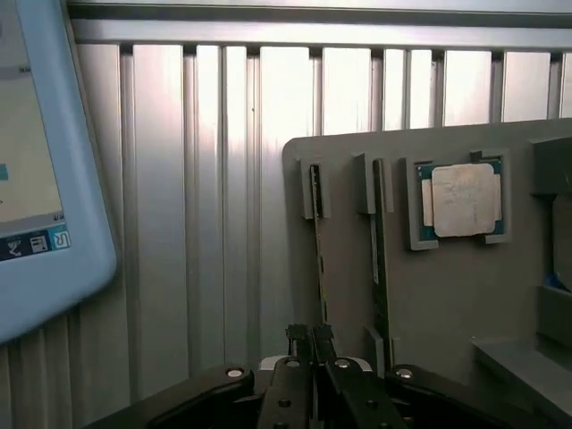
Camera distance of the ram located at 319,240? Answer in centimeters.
21.9 centimeters
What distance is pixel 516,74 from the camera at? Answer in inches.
9.0 inches
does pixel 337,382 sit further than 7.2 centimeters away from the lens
yep
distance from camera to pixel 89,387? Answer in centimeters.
23.3 centimeters
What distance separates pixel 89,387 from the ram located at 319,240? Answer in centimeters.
18.2 centimeters
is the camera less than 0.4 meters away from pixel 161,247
yep
